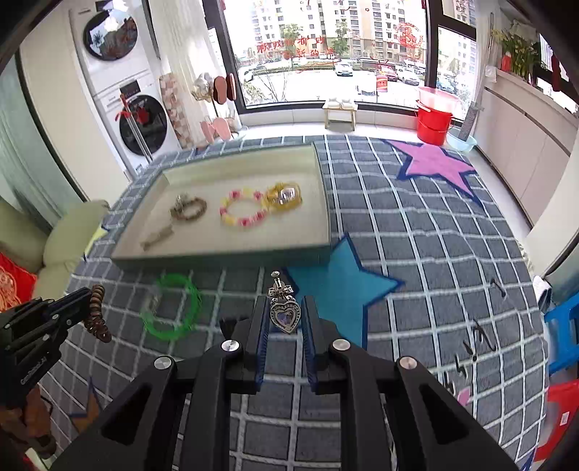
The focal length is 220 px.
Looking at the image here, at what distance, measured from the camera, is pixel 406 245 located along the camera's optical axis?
0.226m

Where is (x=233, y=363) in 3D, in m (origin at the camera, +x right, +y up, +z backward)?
(-0.017, -0.040, -0.069)

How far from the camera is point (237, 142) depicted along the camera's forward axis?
0.433 metres

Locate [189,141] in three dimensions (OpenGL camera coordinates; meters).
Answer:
(-0.863, 0.975, -1.748)

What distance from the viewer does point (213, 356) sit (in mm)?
67

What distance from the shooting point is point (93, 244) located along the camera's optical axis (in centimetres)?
31.9

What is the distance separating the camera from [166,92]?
128.4cm

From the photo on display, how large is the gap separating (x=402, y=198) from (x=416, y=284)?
5.20 inches

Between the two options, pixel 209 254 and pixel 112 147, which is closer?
pixel 209 254

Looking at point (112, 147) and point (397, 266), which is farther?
point (112, 147)

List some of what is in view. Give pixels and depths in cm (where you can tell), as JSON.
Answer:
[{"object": "red bucket", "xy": [432, 123], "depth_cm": 121.7}, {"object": "pink star", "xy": [430, 163], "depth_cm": 31.8}, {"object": "tray", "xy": [224, 259], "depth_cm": 22.2}, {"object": "silver heart pendant", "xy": [284, 315], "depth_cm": 12.3}, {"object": "blue star", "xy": [340, 286], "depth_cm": 21.0}, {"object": "green bangle", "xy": [169, 308]}]

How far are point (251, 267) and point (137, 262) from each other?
0.149m

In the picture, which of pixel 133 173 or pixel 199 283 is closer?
pixel 199 283

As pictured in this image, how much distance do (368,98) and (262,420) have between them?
212.9cm

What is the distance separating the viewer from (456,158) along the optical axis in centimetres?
32.7

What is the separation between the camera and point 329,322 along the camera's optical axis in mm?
93

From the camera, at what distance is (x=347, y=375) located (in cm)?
6.1

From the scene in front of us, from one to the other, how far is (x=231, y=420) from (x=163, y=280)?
170 mm
